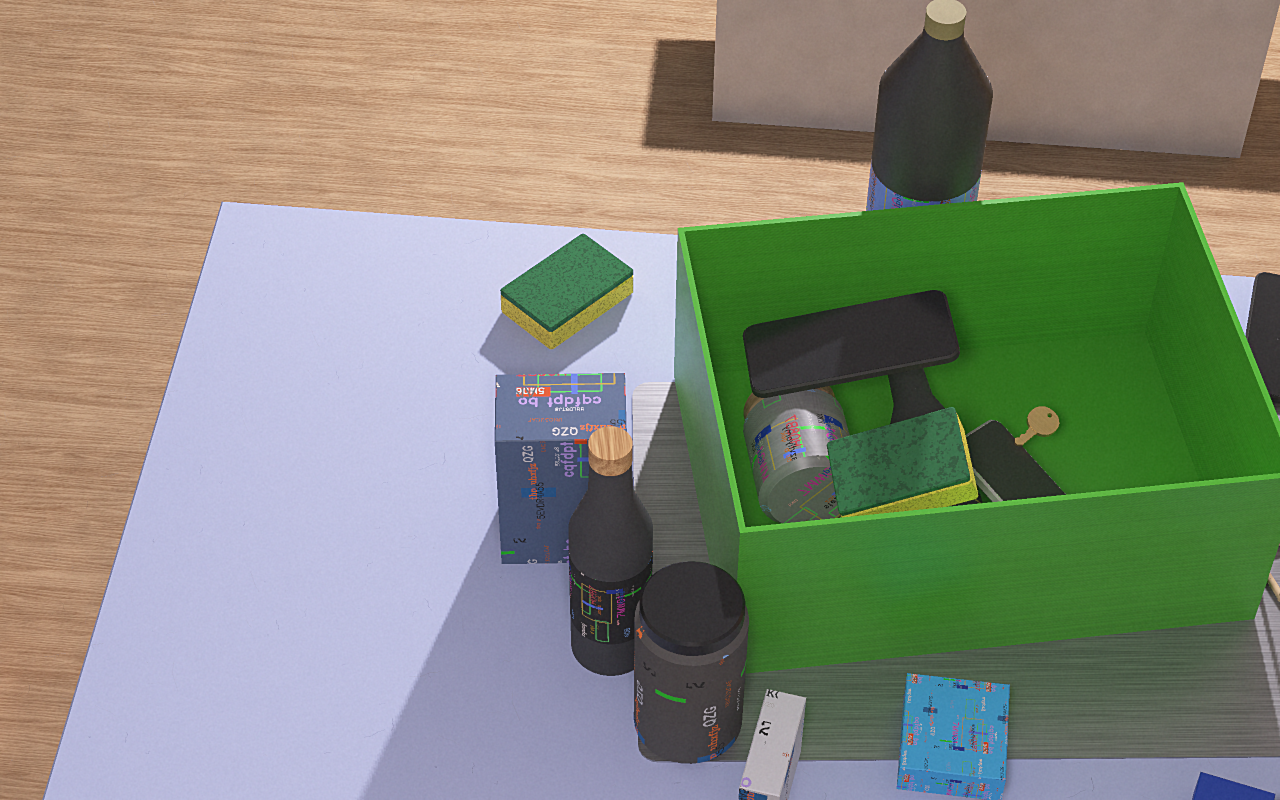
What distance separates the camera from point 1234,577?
1.807m

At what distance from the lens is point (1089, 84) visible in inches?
136.04

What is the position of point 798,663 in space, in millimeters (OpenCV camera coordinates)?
(117, 195, 1815)

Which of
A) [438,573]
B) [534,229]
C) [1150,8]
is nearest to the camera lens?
[438,573]

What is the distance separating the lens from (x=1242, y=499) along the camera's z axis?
5.694ft

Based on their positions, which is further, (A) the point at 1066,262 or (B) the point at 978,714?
(A) the point at 1066,262

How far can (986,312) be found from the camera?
1.997 meters

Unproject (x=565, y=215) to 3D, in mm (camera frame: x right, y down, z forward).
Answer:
(-105, -259, 3450)

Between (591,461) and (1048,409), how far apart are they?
1.425 ft

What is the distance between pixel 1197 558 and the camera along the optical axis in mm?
1782

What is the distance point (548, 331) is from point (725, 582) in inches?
15.69

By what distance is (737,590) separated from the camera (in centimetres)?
168.3

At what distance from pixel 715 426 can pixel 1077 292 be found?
0.392 m

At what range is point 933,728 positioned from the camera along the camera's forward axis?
1.750m

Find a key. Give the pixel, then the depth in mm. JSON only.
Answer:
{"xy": [1039, 424], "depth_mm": 1907}

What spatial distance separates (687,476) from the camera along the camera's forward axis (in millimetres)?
1940

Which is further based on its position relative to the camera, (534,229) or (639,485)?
(534,229)

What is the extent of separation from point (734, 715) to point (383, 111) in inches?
79.11
